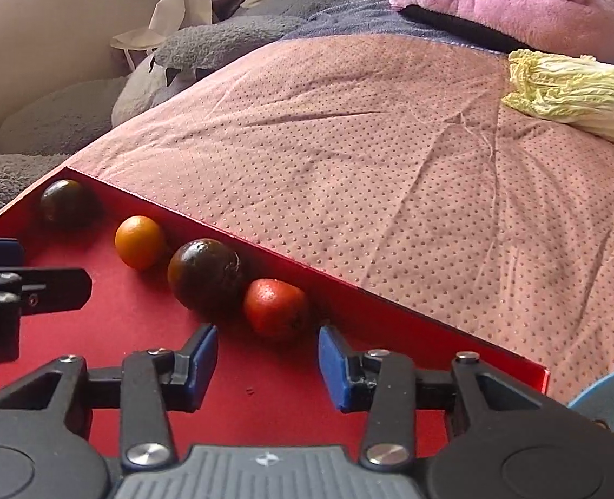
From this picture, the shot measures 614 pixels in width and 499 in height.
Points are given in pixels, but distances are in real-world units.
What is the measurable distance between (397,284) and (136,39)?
4.015 feet

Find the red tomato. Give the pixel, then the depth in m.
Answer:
[275, 309], 0.181 m

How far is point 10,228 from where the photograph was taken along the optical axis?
233 millimetres

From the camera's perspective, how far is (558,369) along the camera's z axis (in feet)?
0.57

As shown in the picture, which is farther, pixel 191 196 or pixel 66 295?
pixel 191 196

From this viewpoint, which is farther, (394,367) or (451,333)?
(451,333)

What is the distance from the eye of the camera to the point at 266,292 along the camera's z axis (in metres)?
0.19

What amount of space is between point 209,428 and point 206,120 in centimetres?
26.6

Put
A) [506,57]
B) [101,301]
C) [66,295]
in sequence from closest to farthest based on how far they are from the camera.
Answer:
[66,295] → [101,301] → [506,57]

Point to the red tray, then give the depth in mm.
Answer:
(139, 312), 210 mm

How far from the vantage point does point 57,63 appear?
94.2 centimetres

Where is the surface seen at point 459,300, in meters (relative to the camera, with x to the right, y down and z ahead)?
(0.085, 0.028, 0.212)

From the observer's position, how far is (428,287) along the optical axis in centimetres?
22.0

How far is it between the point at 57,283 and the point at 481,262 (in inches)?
8.81

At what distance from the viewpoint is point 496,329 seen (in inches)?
7.79

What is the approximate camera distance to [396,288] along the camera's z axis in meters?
0.22

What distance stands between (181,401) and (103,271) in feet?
0.56

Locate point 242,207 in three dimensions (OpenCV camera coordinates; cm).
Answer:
(-4.3, -2.9, 26.8)

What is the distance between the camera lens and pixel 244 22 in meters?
0.82
